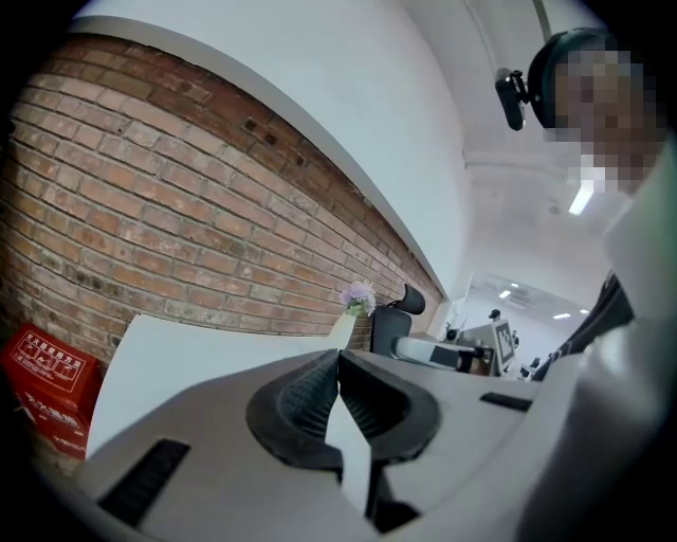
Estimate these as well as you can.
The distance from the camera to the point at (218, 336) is 42.5 centimetres.
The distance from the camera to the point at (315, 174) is 52.9 centimetres.
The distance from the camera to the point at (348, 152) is 42.6 centimetres.
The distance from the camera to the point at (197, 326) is 39.9 centimetres.
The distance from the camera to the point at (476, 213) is 227.4 centimetres.
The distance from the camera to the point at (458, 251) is 184.7 centimetres.
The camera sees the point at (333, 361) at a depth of 9.8 centimetres.
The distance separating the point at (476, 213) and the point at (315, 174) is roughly 320.2 centimetres.
